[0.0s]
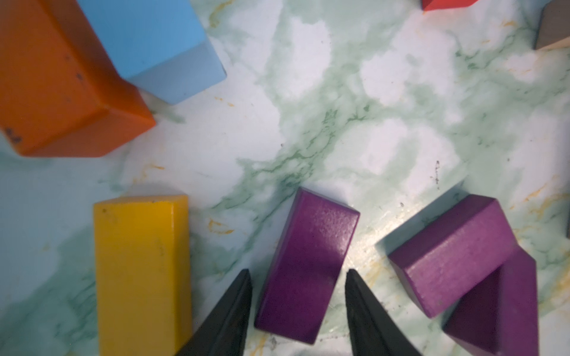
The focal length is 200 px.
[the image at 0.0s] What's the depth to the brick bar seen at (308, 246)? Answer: 8.9 centimeters
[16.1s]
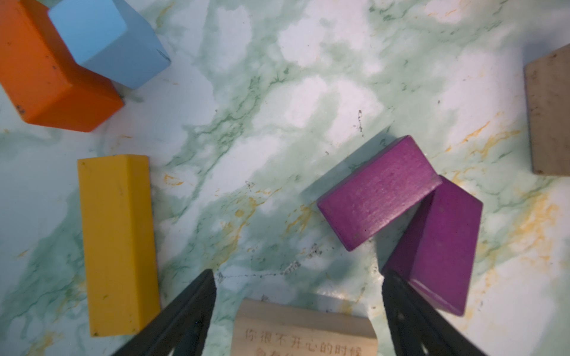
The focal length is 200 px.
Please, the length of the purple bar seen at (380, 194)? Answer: 5.8 centimeters
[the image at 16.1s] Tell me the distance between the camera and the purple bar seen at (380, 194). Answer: 10.3 centimeters
